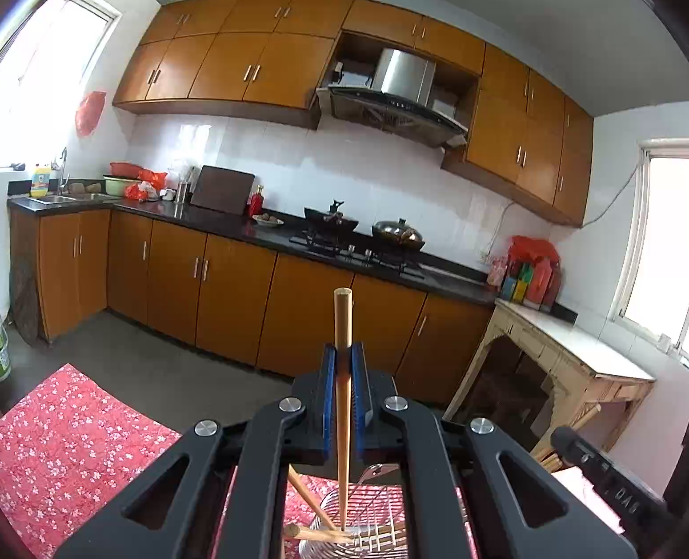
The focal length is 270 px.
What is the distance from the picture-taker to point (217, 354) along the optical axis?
1.443 meters

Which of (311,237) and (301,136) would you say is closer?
(311,237)

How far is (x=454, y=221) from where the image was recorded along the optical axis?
1801 mm

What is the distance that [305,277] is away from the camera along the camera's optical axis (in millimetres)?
1293

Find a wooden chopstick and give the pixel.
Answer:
(343,322)

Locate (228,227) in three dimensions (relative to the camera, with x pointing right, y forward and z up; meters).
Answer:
(-0.593, 1.298, 0.264)

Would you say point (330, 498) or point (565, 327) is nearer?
point (330, 498)

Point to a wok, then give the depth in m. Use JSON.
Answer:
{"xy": [332, 222], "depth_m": 1.372}

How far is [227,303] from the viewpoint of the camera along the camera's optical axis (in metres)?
1.321

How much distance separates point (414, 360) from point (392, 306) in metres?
0.352

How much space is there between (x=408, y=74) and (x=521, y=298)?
1.666 m

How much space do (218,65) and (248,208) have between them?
3.337 ft

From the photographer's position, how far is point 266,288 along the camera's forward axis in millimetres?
1304

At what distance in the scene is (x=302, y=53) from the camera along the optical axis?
1.176 meters

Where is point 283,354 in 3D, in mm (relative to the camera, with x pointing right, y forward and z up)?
(-324, 1402, -402)

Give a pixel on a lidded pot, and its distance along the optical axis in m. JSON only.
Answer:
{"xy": [398, 233], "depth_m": 1.439}

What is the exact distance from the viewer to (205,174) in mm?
1633

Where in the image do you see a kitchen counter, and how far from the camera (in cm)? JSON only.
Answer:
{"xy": [274, 235], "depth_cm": 138.6}

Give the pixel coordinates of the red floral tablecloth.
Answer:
(70, 442)

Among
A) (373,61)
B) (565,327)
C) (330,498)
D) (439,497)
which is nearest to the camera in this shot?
(439,497)

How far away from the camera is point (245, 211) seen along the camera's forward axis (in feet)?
5.620

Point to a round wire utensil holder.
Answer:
[367,542]

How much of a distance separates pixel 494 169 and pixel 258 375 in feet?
5.980
